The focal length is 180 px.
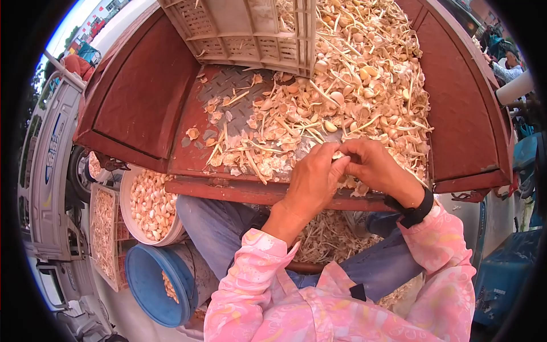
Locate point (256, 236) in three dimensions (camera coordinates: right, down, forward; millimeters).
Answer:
(-36, 86, 239)

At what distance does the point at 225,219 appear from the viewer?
1.281 feet

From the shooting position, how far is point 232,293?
213mm

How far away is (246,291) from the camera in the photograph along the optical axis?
220mm

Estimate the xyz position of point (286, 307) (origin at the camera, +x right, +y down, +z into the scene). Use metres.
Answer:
(0.008, 0.209, 0.219)

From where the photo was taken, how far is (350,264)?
1.134ft

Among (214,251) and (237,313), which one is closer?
(237,313)

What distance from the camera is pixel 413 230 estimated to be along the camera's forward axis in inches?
8.41

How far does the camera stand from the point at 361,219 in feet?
2.042

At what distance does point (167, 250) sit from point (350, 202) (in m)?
0.547

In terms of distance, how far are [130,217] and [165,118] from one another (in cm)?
38.1

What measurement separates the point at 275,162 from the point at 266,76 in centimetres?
22.0

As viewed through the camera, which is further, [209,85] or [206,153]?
[209,85]

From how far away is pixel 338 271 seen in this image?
0.348 metres

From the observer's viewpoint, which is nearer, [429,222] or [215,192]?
[429,222]

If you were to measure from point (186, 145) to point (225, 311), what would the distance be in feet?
1.096

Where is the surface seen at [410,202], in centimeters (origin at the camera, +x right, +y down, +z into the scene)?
(18.4, 3.8, 19.9)

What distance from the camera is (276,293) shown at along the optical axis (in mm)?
310

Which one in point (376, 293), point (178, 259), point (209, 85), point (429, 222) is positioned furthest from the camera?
point (178, 259)

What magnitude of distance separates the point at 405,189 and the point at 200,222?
0.390 metres

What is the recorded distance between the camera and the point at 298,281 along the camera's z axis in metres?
0.343

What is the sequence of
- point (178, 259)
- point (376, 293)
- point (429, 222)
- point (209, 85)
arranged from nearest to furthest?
point (429, 222) < point (376, 293) < point (209, 85) < point (178, 259)

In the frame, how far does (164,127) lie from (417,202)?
1.568ft
